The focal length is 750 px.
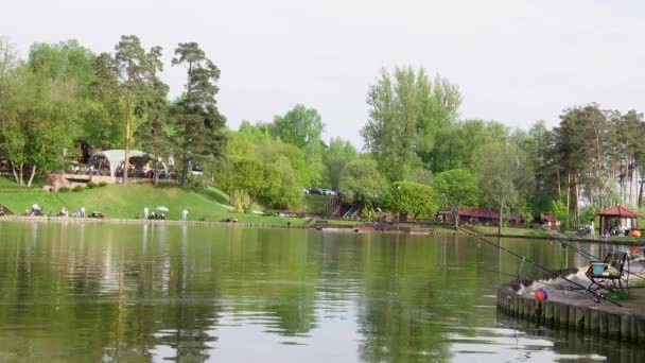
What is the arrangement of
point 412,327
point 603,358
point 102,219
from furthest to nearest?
point 102,219, point 412,327, point 603,358

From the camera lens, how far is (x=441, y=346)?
15484 mm

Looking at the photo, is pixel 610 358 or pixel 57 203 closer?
pixel 610 358

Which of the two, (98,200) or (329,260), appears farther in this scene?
(98,200)

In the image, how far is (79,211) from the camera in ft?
244

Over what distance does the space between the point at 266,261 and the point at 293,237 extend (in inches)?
963

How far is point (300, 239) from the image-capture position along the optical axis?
56.0 metres

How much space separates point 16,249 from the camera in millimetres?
34531

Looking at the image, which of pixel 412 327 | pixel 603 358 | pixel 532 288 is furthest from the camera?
pixel 532 288

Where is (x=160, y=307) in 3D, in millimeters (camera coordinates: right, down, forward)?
(-4135, 3213, 19156)

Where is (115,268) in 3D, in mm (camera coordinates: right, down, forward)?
(-7843, 3270, 28344)

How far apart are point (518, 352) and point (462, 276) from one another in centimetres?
1579

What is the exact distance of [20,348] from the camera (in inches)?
534

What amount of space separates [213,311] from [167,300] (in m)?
2.09

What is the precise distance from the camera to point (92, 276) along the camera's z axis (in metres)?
25.2

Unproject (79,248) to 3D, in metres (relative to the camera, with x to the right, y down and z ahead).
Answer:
(-11.99, 3.32, 36.91)

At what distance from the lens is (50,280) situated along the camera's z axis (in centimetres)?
2361

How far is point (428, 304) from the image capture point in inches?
859

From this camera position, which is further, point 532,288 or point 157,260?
point 157,260

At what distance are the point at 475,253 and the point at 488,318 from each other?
2935 cm

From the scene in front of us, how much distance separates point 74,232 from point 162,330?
37.3m

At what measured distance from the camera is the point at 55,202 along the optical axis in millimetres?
76188

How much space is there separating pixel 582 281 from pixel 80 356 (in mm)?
18739
